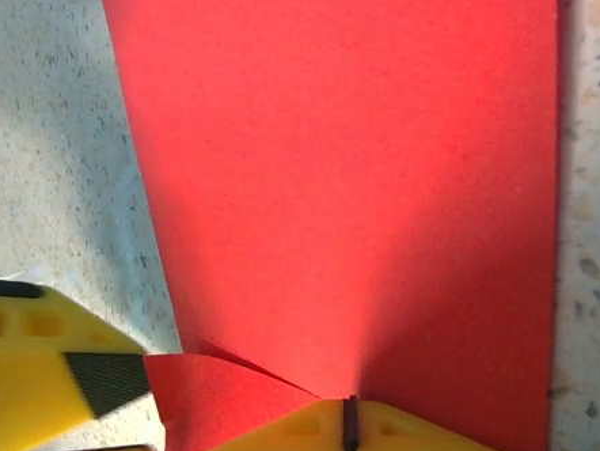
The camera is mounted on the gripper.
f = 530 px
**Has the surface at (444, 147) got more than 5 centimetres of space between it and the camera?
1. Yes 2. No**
1.

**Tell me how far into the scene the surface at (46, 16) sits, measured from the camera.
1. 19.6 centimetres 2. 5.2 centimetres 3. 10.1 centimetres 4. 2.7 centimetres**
1.

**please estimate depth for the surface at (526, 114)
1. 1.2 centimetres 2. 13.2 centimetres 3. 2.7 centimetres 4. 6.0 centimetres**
4.

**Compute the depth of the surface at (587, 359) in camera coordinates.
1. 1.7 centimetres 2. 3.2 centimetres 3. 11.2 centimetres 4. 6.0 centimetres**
4.

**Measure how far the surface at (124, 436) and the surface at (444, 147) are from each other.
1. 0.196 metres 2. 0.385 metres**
1.

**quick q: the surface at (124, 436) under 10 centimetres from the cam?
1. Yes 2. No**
2.

